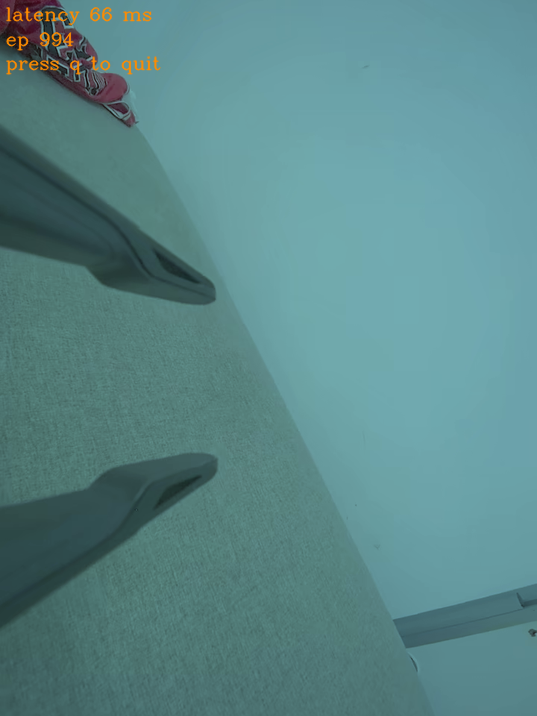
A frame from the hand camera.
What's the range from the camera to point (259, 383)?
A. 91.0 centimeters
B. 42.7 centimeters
B

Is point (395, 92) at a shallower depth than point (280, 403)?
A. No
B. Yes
A

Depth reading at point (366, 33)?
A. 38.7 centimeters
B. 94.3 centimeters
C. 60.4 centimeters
C

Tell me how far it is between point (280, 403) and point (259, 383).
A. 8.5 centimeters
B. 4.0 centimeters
B

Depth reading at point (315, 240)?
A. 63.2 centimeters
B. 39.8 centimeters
A

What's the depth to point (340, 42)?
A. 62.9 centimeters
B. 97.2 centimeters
A

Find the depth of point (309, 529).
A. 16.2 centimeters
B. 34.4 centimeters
B

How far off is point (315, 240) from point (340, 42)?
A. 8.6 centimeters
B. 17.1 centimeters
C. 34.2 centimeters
C

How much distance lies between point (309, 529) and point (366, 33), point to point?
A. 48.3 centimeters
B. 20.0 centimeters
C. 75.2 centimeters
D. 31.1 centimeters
C

